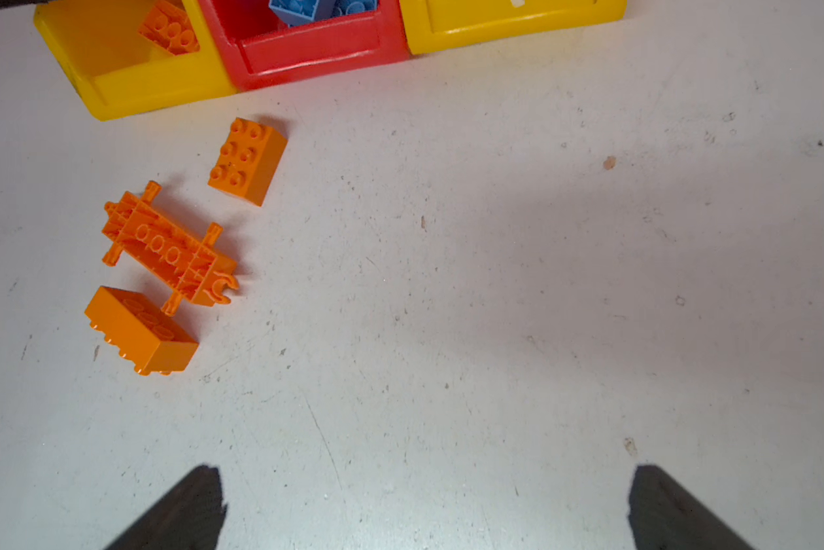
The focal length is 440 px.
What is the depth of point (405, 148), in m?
0.281
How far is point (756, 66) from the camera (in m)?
0.236
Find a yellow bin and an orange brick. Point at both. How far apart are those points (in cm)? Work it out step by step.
Yellow bin: pixel (518, 19), depth ~ 24.3 cm
Orange brick: pixel (246, 161), depth ~ 28.6 cm
Offset across the image ~ 18.0 cm
Depth offset = 28.6 - 24.3 = 4.3 cm
Straight-line distance = sqrt(offset across the image**2 + depth offset**2) = sqrt(18.0**2 + 4.3**2) = 18.5 cm
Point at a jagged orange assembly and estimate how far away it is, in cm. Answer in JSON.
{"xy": [168, 246], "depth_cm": 28.5}
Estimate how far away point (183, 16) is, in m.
0.331
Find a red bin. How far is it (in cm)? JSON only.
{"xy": [313, 52], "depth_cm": 27.0}
